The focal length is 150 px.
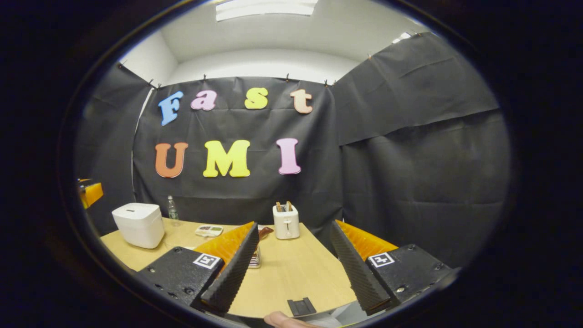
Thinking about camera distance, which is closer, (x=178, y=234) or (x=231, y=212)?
(x=178, y=234)

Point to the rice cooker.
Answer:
(139,224)

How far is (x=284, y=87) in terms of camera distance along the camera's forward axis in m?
1.171

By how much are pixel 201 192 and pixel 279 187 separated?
1.922ft

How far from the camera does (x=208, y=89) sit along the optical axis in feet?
3.203

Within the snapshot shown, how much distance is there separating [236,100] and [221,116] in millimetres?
200

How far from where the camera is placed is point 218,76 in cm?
100.8

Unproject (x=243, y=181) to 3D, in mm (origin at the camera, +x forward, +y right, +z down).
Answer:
(1005, -344, 116)

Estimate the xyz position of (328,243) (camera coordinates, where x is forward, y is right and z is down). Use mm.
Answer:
(1128, 324, 788)

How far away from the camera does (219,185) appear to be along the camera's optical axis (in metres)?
0.957

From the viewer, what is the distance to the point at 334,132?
1190 mm

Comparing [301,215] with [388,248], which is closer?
[388,248]

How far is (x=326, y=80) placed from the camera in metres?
1.293

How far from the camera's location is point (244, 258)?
0.298ft

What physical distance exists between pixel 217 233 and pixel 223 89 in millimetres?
1244

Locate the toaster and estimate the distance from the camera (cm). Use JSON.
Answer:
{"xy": [286, 221], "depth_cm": 65.9}

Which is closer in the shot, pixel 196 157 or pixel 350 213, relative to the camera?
pixel 196 157

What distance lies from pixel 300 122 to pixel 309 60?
1255 millimetres

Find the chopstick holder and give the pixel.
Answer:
(255, 258)

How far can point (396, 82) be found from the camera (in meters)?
0.554
